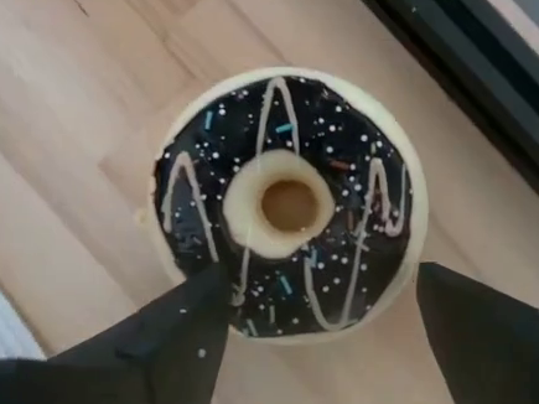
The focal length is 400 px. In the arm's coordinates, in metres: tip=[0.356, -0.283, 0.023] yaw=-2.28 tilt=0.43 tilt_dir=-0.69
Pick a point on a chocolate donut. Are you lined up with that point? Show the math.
Chocolate donut: at (289, 205)
Spot straight below the gripper: (331, 280)
Gap right in the picture ≈ -0.013 m
Gap up in the picture ≈ 0.021 m
Picture right, in the arm's axes = (cos(yaw), sin(yaw)) = (cos(-2.28), sin(-2.28)) = (-0.651, -0.759)
Picture up, in the arm's axes = (-sin(yaw), cos(yaw)) = (0.759, -0.651)
Move = gap right * picture right + gap up * picture up = -0.013 * (-0.651, -0.759) + 0.021 * (0.759, -0.651) = (0.024, -0.004) m
Goal = tip + move = (0.356, -0.283) + (0.024, -0.004) = (0.380, -0.287) m
Distance to move = sqrt(0.024^2 + (-0.004)^2) = 0.024 m
Lined up (within 0.02 m)? 0.024 >= 0.02, so no
